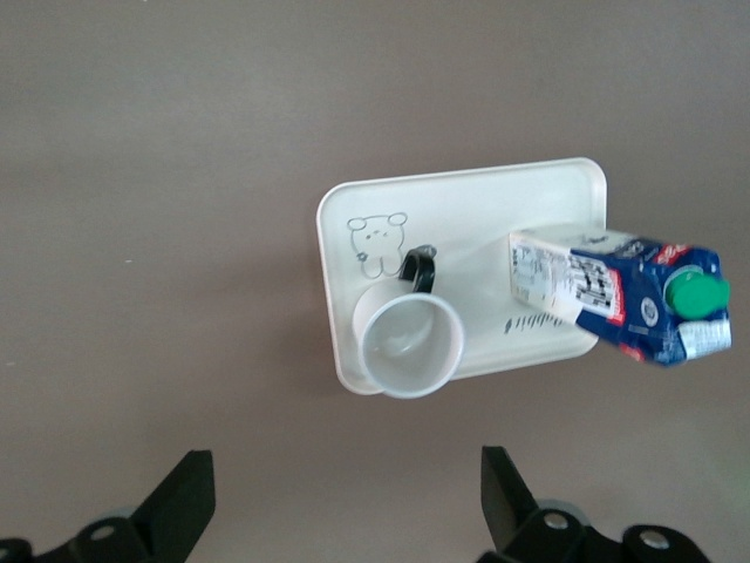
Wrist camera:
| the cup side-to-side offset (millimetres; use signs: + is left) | -44 |
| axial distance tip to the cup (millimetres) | 320 |
